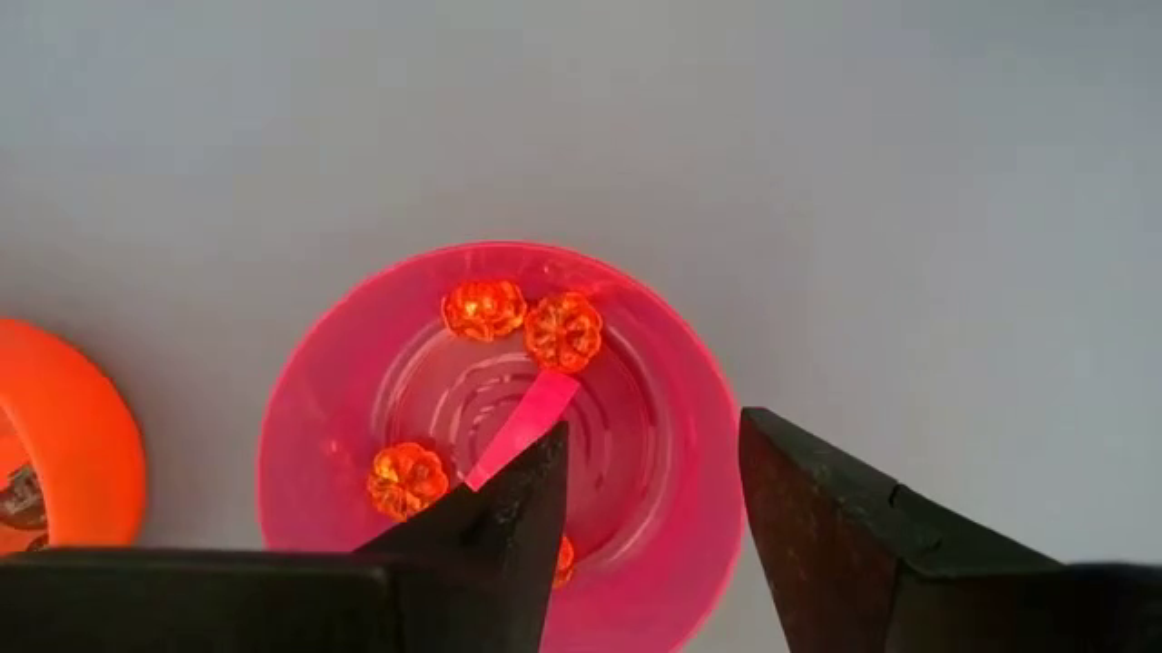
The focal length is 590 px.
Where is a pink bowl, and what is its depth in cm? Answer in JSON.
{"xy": [385, 381], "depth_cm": 17.8}
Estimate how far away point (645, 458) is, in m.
0.185
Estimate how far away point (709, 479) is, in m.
0.163
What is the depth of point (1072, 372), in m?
0.194
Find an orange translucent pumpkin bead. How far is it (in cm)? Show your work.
Position in the image: (409, 483)
Edge pixels: (371, 496), (439, 461)
Size in pixels = √((439 − 371)² + (496 − 461)²) = 76 px
True size ≈ 2.2 cm
Distance = focal length × true size / size in pixels = 590 × 2.2 / 76 = 17.1 cm
